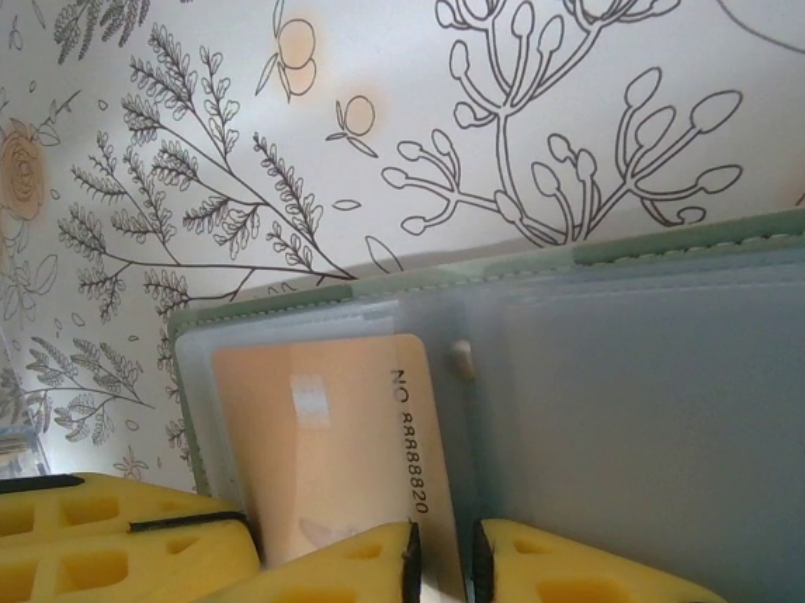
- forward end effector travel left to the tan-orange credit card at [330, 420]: 0.6 inches
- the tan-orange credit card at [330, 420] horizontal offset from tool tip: Left by 0.8 inches
